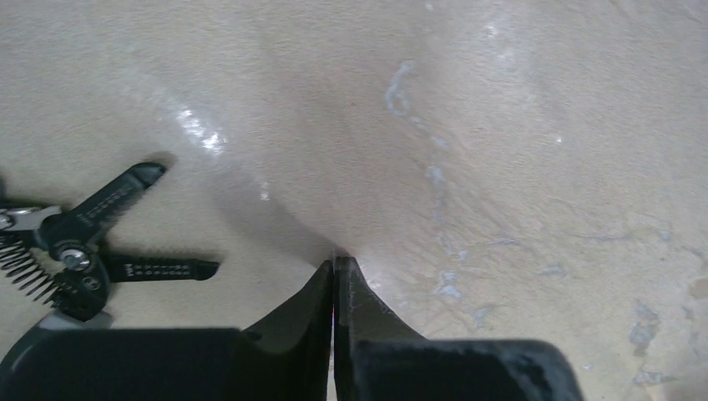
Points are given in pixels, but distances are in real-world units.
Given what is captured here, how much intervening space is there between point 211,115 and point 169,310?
0.088 metres

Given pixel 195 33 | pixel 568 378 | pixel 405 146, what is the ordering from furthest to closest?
pixel 405 146, pixel 195 33, pixel 568 378

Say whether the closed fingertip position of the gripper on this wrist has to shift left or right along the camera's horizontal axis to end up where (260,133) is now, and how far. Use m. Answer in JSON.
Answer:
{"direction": "left", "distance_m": 0.026}

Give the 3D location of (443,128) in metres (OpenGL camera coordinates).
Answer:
(0.030, 0.027, -0.129)

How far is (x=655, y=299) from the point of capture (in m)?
0.174

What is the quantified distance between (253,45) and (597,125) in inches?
4.96

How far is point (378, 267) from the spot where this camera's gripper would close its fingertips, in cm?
1.7

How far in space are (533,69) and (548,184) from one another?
0.149ft

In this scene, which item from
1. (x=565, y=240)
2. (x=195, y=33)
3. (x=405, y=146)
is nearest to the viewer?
(x=195, y=33)

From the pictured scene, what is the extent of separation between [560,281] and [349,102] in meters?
0.126

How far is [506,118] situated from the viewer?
129 mm

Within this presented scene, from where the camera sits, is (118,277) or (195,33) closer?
(195,33)

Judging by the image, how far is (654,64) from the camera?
125 mm

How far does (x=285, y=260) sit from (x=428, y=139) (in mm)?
74

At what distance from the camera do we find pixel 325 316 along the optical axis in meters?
0.100

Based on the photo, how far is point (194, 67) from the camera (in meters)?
0.114

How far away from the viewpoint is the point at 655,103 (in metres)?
0.131

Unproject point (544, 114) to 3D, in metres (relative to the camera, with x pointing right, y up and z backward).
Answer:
(0.067, 0.032, -0.130)

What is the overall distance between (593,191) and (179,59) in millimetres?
161

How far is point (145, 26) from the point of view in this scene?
0.108 m

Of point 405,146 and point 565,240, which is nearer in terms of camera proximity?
point 405,146

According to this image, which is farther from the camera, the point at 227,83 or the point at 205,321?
the point at 205,321

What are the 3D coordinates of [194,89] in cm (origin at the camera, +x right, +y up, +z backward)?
(-5.4, 3.7, -11.6)

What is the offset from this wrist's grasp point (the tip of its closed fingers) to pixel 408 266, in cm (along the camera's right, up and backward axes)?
(2.9, -0.3, -0.5)

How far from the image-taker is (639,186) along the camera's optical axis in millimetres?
146

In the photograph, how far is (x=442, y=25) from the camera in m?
0.114

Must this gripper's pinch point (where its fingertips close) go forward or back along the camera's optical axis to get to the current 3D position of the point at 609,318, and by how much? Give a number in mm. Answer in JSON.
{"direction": "forward", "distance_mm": 29}
